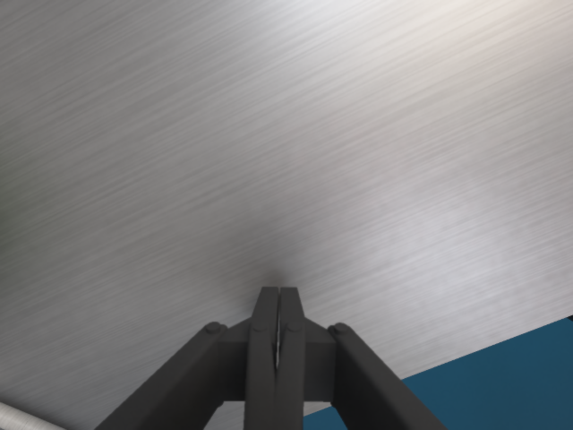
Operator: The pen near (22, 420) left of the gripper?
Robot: yep
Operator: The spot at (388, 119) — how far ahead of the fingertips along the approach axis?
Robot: That'd be 0.6 cm.
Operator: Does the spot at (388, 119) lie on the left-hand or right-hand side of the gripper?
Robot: Right for the spot at (388, 119).
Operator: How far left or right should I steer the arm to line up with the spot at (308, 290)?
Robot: 1.3 cm right, roughly.
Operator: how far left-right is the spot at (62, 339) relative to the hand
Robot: 10.6 cm left.
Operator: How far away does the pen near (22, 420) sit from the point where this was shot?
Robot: The camera is 13.9 cm from the pen near (22, 420).
